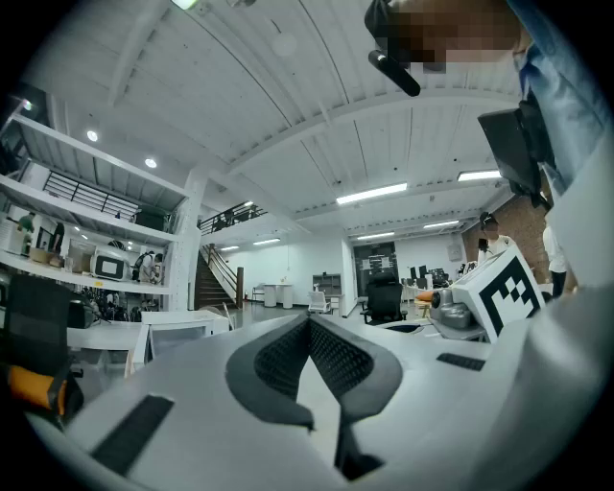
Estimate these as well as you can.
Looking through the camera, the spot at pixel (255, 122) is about 137 cm away.
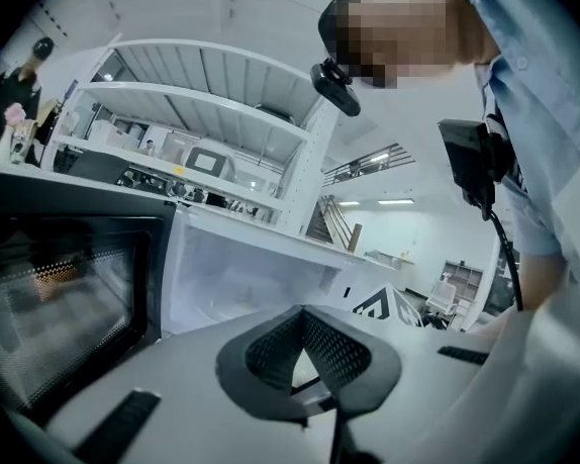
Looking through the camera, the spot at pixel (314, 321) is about 9 cm away.
